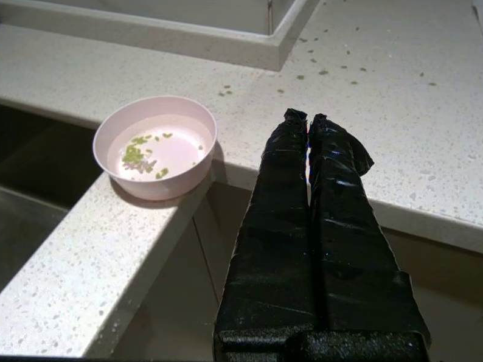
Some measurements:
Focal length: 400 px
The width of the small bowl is 117 millimeters.
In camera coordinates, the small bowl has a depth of 435 millimeters.
